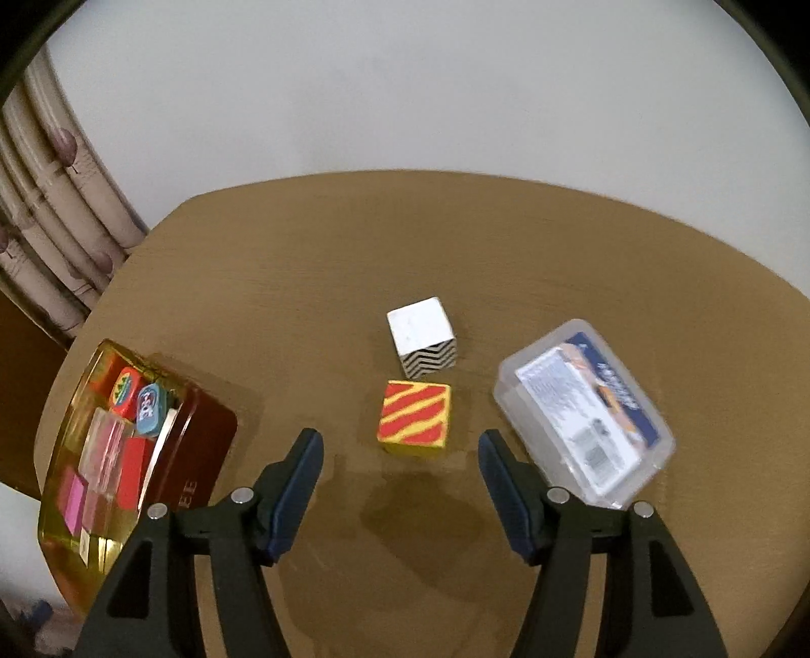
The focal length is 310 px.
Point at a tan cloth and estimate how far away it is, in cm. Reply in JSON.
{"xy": [262, 291], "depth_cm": 26.4}
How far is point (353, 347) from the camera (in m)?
0.212
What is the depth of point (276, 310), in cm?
24.6
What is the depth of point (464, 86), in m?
0.258
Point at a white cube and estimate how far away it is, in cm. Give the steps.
Position in the image: (420, 327)
Endpoints: (412, 303), (434, 371)
Size in the image = sqrt((434 - 412)**2 + (371 - 303)**2) = 71 px
Physical size ~ 4.4 cm
Distance from the camera = focal length * physical size / size in the image = 310 * 4.4 / 71 = 19.2 cm
